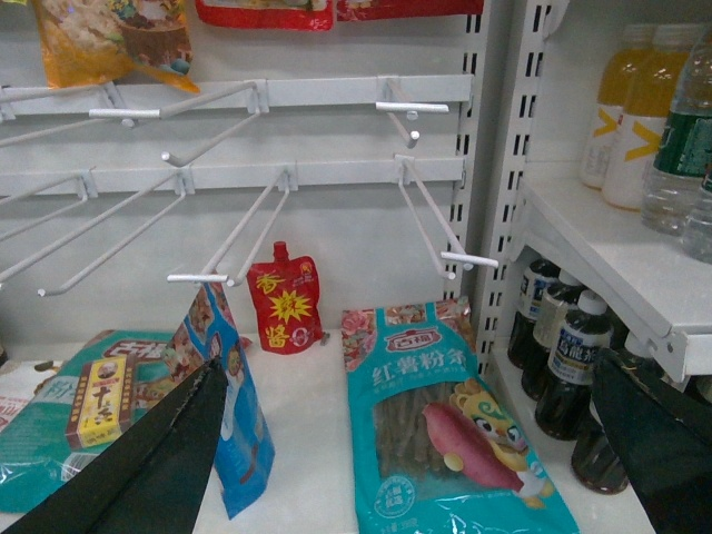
Would you mind estimating how wide the red pouch at (283, 284) is in cm?
9.1

What distance separates the teal noodle bag at (446, 464) from the camera in cm?
44.5

